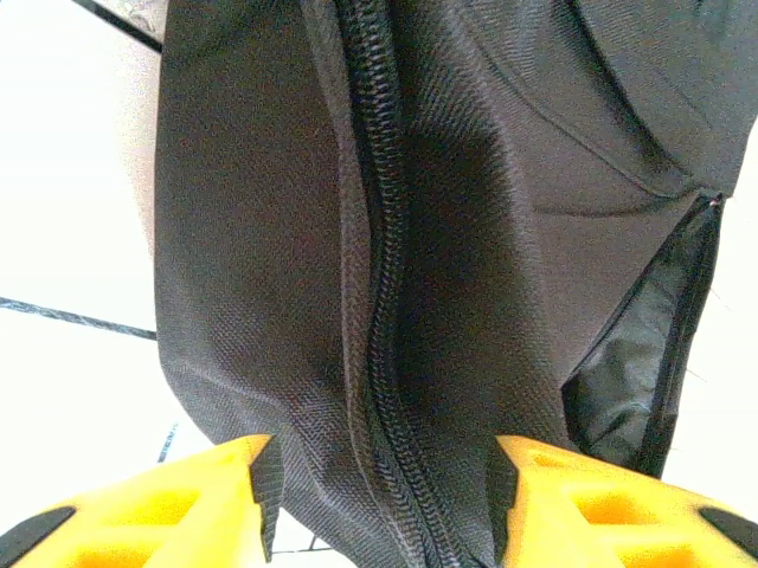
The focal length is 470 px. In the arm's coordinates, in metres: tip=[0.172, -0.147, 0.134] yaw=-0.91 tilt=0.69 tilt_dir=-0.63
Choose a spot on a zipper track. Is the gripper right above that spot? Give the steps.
Zipper track: at (367, 32)
Going straight down, the gripper lands at: (301, 393)
Gap right in the image ≈ 0.015 m
Gap up in the image ≈ 0.083 m
Image right, in the arm's axes = (cos(yaw), sin(yaw)) = (cos(-0.91), sin(-0.91)) = (0.614, -0.790)
Image up, in the arm's axes = (-sin(yaw), cos(yaw)) = (0.790, 0.614)
Move = gap right · image right + gap up · image up = 0.015 · (0.614, -0.790) + 0.083 · (0.790, 0.614) = (0.075, 0.039) m
Target = tip + move = (0.172, -0.147) + (0.075, 0.039) = (0.247, -0.108) m
Distance to move = √(0.075² + 0.039²) = 0.085 m
Lined up (within 0.02 m)? 0.085 ≥ 0.02, so no
